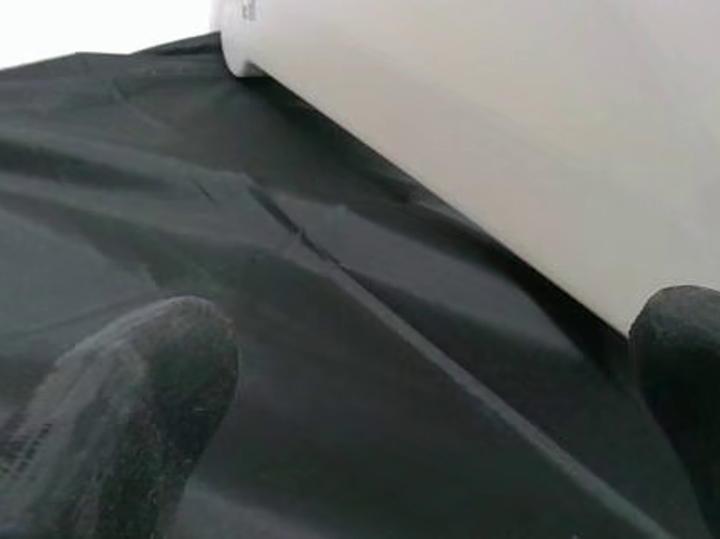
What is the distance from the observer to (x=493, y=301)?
28.7cm

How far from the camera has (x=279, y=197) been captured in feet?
1.182

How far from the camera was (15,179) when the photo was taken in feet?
1.194

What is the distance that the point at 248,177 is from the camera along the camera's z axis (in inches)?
14.88

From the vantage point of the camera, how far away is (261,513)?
0.192 meters

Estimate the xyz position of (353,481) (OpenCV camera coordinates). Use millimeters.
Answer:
(-2, 64, 202)

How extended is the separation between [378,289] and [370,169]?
0.406ft

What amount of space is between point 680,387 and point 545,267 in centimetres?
22.1

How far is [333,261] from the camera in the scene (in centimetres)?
30.9

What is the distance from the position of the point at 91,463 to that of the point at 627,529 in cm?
17.5

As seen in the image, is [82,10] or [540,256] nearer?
[540,256]

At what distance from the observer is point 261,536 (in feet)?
0.610

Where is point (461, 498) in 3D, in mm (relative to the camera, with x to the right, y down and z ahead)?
(30, 68, 199)

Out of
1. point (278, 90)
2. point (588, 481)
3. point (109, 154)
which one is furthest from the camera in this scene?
point (278, 90)

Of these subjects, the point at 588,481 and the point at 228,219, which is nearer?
the point at 588,481

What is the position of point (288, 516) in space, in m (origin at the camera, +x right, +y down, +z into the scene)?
(-0.021, 0.071, 0.191)

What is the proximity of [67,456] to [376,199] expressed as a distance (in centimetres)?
30.9

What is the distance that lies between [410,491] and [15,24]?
1.554 feet

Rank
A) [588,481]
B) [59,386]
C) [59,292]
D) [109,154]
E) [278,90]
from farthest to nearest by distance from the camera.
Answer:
[278,90]
[109,154]
[59,292]
[588,481]
[59,386]

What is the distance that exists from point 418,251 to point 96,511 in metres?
0.264

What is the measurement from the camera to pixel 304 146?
0.420 meters

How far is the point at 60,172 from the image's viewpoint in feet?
1.222

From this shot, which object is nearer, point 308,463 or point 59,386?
point 59,386
